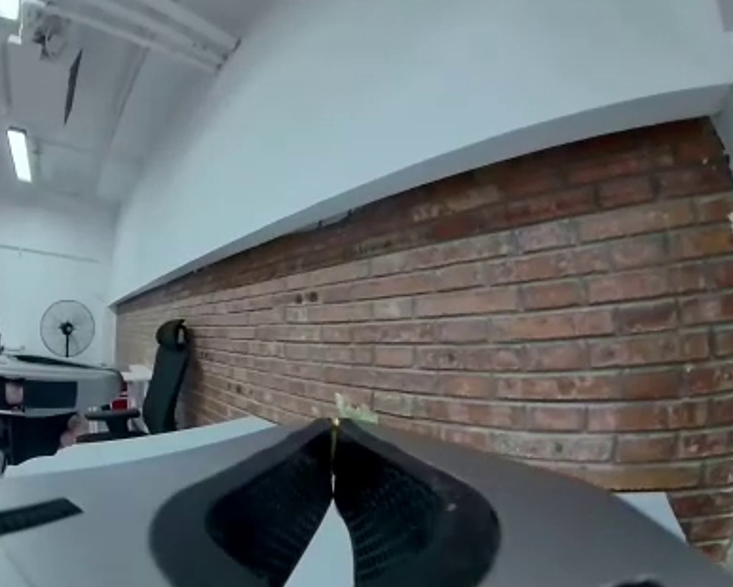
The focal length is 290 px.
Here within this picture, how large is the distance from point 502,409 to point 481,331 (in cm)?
16.6

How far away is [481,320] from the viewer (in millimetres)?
588

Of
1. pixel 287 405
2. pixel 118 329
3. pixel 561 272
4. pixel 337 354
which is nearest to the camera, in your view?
pixel 561 272

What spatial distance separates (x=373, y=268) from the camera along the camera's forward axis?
0.762m

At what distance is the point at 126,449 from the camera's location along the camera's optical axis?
570 millimetres

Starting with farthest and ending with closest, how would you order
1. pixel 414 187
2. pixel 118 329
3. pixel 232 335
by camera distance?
pixel 118 329 > pixel 232 335 > pixel 414 187

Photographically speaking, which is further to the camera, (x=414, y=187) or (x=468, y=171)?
(x=414, y=187)

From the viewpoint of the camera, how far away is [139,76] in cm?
157.7

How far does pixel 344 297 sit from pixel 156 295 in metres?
2.043

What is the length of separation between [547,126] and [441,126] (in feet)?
0.666

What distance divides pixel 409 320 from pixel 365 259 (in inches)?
8.35

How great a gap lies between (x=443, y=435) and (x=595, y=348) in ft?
1.184

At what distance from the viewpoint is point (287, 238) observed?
99.7 cm

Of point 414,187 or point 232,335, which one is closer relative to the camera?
point 414,187

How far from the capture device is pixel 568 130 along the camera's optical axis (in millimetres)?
415

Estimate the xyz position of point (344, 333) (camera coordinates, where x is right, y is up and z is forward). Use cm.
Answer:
(-6.1, -11.3, 80.1)

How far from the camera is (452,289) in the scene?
630 mm

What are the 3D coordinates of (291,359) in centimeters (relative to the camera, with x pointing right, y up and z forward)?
(-24.8, -22.5, 92.3)

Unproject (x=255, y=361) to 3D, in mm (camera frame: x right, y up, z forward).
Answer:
(-428, -271, 1050)

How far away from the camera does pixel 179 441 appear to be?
2.265ft

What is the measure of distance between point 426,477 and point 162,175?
261.2cm

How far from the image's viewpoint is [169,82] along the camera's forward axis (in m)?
1.732

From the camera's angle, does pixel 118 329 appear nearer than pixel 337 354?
No
